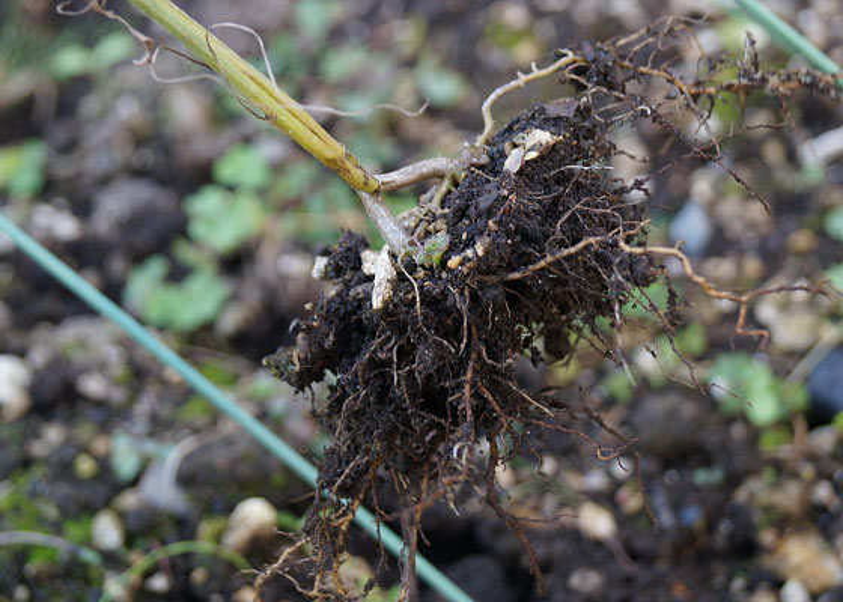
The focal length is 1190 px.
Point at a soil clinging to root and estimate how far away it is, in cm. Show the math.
Pixel: (493, 292)
Opposite edges: (280, 568), (750, 53)
Size in pixels = √((750 − 280)² + (568 − 53)²) = 697 px
True size ≈ 12.8 cm
Distance from the camera = focal length × true size / size in pixels = 1190 × 12.8 / 697 = 21.9 cm
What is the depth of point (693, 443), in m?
0.32
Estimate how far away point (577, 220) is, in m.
0.21
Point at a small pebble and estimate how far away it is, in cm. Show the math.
Pixel: (250, 522)
Opposite edges: (225, 545), (271, 504)
Size in pixels = √((271 − 225)² + (545 − 504)²) = 62 px
True size ≈ 1.6 cm
Distance from the camera = focal length × true size / size in pixels = 1190 × 1.6 / 62 = 30.7 cm
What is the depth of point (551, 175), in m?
0.22
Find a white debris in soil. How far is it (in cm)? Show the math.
Pixel: (383, 280)
Opposite edges: (378, 309), (387, 247)
Size in pixels = √((387 − 378)² + (309 − 247)²) = 63 px
True size ≈ 1.1 cm
Distance from the camera = focal length × true size / size in pixels = 1190 × 1.1 / 63 = 20.8 cm
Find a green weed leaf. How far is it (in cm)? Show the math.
Pixel: (754, 390)
Opposite edges: (712, 370), (803, 410)
Size in pixels = √((803 − 712)² + (410 − 370)²) = 99 px
True size ≈ 2.7 cm
Distance from the camera = focal length × true size / size in pixels = 1190 × 2.7 / 99 = 32.5 cm
